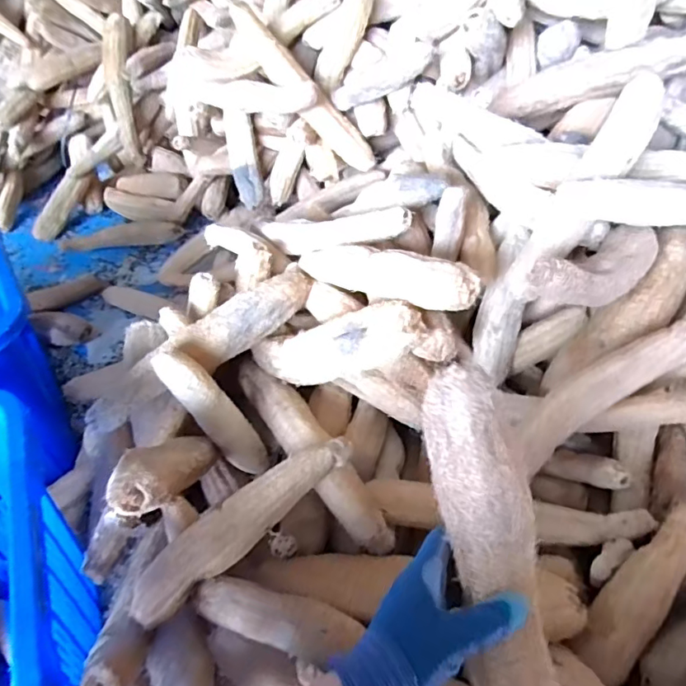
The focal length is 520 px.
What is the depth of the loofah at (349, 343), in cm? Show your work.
Edge pixels: (260, 366), (421, 312)
Real size ≈ 28.3 cm
Size in the image = √((421 - 260)² + (366 - 312)²) = 170 px
Depth = focal length × real size / size in the image = 520 × 28.3 / 170 = 86.6 cm
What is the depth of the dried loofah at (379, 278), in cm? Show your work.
Edge pixels: (300, 257), (480, 293)
Real size ≈ 30.8 cm
Size in the image = √((480 - 300)² + (293 - 257)²) = 184 px
Depth = focal length × real size / size in the image = 520 × 30.8 / 184 = 87.0 cm
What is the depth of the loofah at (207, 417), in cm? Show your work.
Edge pixels: (159, 348), (263, 471)
Real size ≈ 26.2 cm
Size in the image = √((263 - 159)² + (471 - 348)²) = 161 px
Depth = focal length × real size / size in the image = 520 × 26.2 / 161 = 84.6 cm
